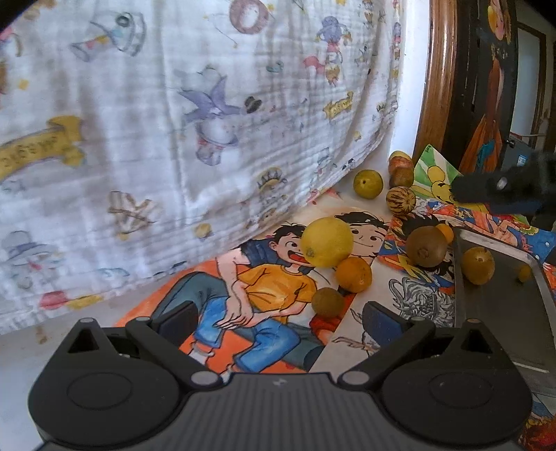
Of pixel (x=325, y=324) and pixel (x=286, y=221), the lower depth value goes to pixel (x=325, y=324).
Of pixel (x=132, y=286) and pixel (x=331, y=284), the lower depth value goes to pixel (x=132, y=286).
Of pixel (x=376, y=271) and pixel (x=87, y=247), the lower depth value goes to pixel (x=87, y=247).
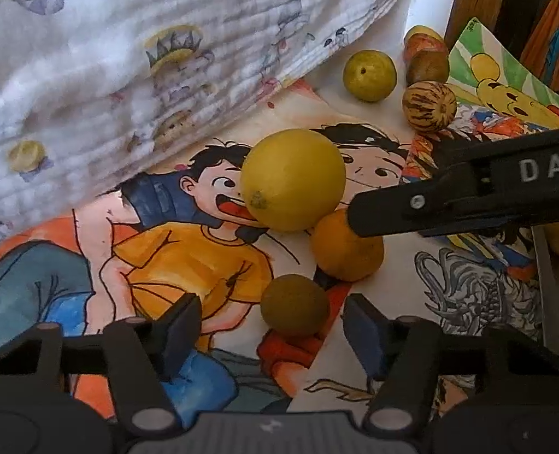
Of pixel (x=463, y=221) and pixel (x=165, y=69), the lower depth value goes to pixel (x=463, y=221).
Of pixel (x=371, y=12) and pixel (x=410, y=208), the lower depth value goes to pixel (x=410, y=208).
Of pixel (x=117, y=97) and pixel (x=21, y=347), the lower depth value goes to pixel (x=21, y=347).
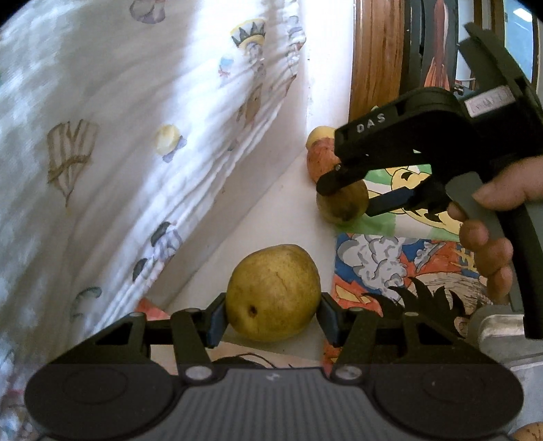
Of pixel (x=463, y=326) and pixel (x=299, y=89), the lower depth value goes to pixel (x=463, y=326).
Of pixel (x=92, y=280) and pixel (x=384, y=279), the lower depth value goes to pixel (x=92, y=280).
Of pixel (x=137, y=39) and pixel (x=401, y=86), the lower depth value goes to pixel (x=137, y=39).
